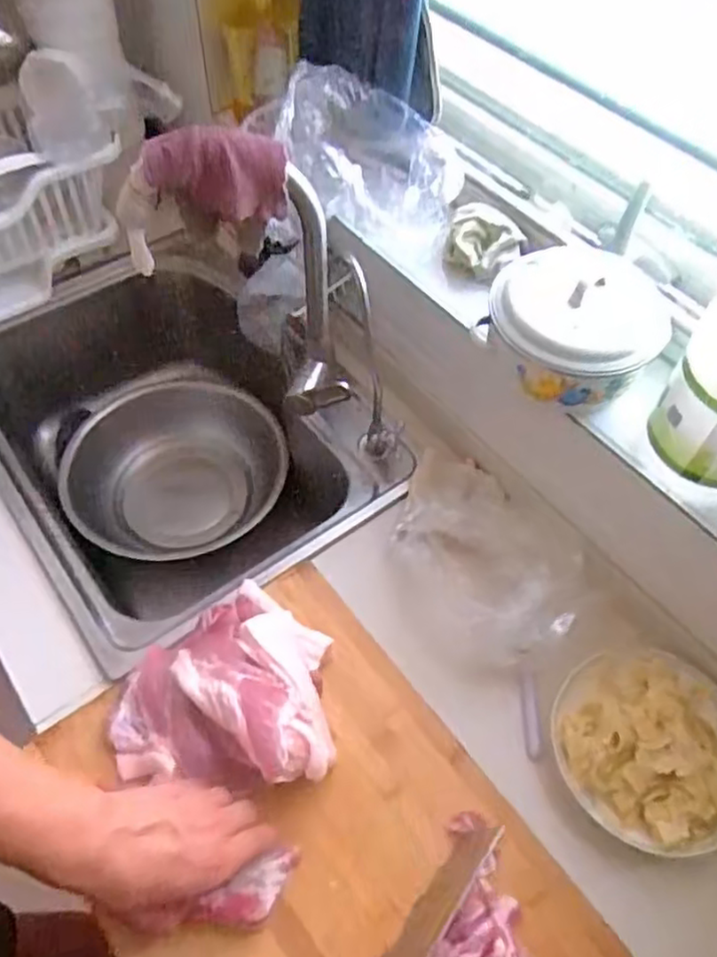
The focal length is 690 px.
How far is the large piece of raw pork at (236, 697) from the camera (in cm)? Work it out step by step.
Edges: (108, 730), (329, 730)
Real span ≈ 19.9 cm
Apparent span = 329 − 108 = 221 px
Depth = focal length × real span / apparent span = 690 × 19.9 / 221 = 62.1 cm
